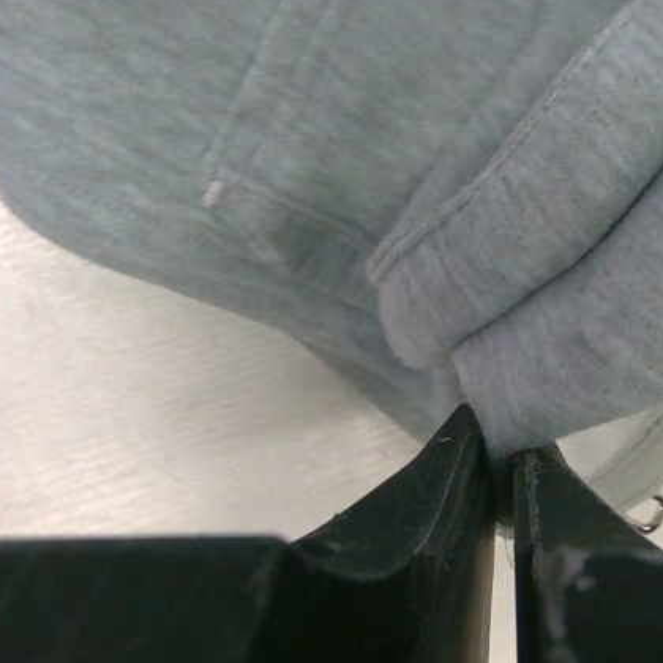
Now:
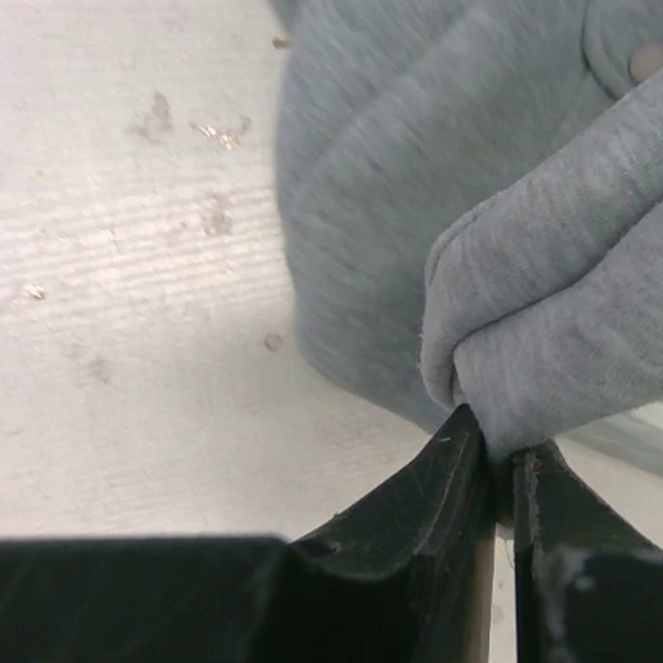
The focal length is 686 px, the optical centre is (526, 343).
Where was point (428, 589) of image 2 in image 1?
on the gripper
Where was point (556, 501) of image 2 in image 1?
on the gripper
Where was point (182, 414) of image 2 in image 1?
[8, 325]
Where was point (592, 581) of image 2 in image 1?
on the gripper
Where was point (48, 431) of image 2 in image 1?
out of view
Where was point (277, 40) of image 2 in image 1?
out of view
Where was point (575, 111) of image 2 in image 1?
out of view
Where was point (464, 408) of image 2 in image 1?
on the gripper
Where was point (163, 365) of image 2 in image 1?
out of view
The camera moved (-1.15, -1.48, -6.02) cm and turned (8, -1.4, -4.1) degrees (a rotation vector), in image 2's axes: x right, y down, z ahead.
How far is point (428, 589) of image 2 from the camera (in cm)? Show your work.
In image 1: it moves with the camera, so can't triangulate
Depth by eye ≈ 6.4 cm
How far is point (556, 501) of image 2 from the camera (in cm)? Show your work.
In image 1: it moves with the camera, so can't triangulate
Depth by eye ≈ 9.3 cm
